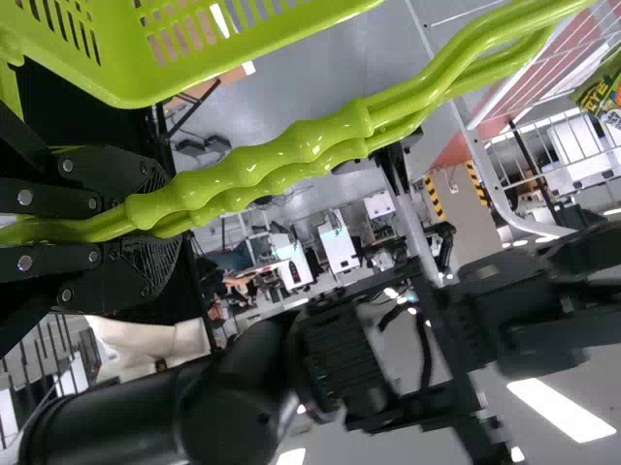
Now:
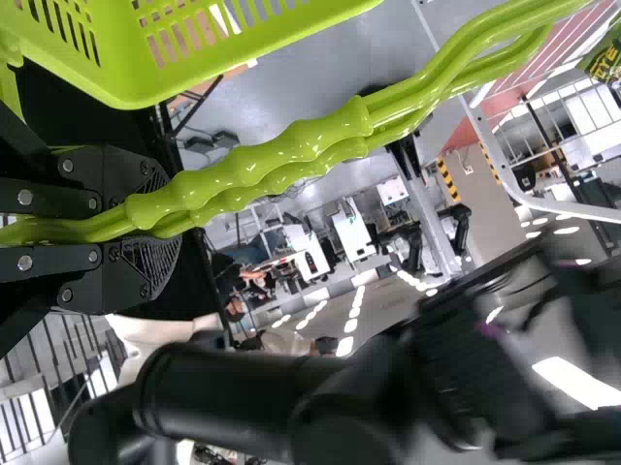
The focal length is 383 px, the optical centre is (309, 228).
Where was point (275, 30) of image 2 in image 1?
moved
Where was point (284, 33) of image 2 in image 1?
moved
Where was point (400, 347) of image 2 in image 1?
moved
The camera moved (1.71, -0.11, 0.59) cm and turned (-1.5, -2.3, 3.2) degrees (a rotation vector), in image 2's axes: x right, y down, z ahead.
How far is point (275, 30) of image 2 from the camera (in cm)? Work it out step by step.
Match in image 1: it moved, so can't triangulate
Depth ≈ 32.1 cm
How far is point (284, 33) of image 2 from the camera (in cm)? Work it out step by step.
Match in image 1: it moved, so can't triangulate
Depth ≈ 31.9 cm
